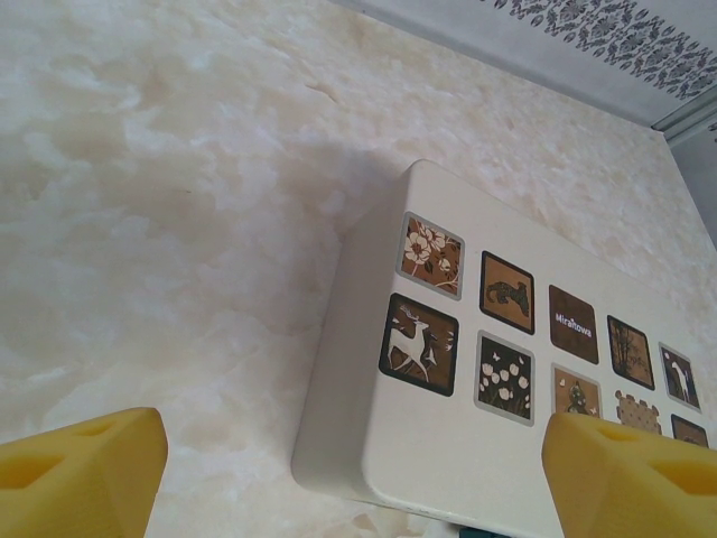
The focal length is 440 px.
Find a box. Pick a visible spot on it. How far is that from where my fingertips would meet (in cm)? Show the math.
Where the fingertips would meet: at (354, 433), depth ~ 9.4 cm
Box: at (448, 371), depth ~ 20.2 cm
Ahead = object depth - fingertip depth = 20.2 - 9.4 = 10.8 cm
Right of the fingertips ~ 4.4 cm
Down from the fingertips ~ 1.1 cm
Straight-line distance = sqrt(ahead**2 + right**2 + down**2) = sqrt(10.8**2 + 4.4**2 + 1.1**2) = 11.7 cm
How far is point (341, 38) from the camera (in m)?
0.393
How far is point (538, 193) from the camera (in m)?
0.449
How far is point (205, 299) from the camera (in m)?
0.248
